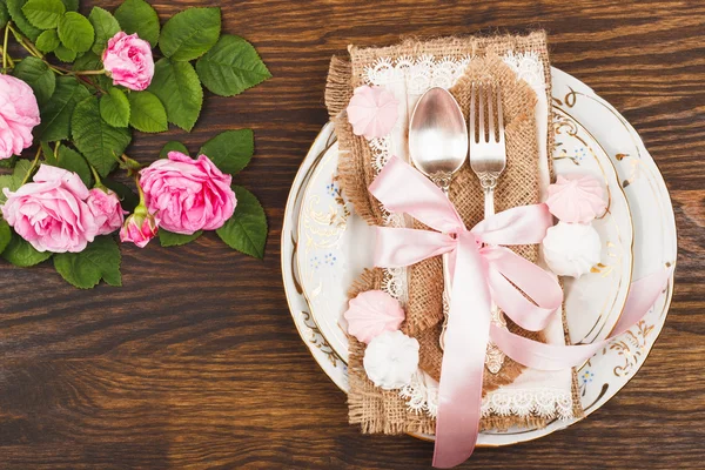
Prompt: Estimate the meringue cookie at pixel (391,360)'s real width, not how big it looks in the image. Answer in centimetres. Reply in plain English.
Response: Looks like 3.7 cm.

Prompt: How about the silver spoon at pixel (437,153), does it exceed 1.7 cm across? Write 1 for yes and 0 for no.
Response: 1

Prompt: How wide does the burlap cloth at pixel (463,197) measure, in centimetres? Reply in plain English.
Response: Looks like 13.5 cm.

